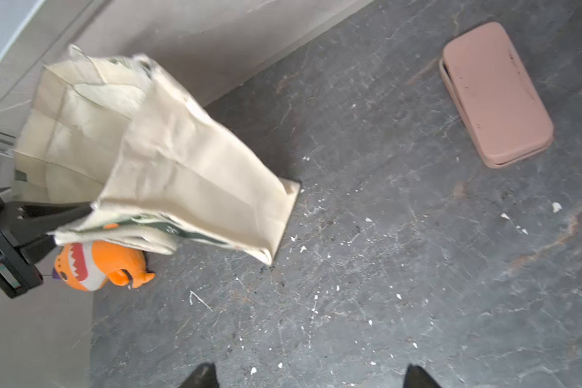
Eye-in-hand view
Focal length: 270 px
If the image were flipped top to bottom before planning, on which side, right or left, would the dusty-pink case at pixel 492,89 appear?
Right

If the image were rotated by four quarter turns, would the dusty-pink case at pixel 492,89 sit on the right or left?
Right

To tow the bag at pixel 138,135 further from the centre of the photo, which side of it should the rope be tied to, left or right?
Left

